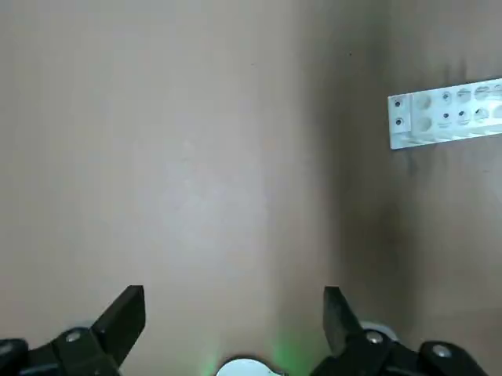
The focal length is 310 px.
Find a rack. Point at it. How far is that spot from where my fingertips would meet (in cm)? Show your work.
Where the fingertips would meet: at (236, 290), depth ~ 15.6 cm
Rack: at (447, 121), depth ~ 52.3 cm
Forward = object depth - fingertip depth = 52.3 - 15.6 = 36.7 cm
Right of the fingertips ~ 34.7 cm
Down from the fingertips ~ -17.3 cm
Total distance = sqrt(forward**2 + right**2 + down**2) = sqrt(36.7**2 + 34.7**2 + (-17.3)**2) = 53.4 cm
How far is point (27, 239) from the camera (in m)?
0.658
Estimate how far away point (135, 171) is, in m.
0.615
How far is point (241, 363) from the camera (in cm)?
69.1
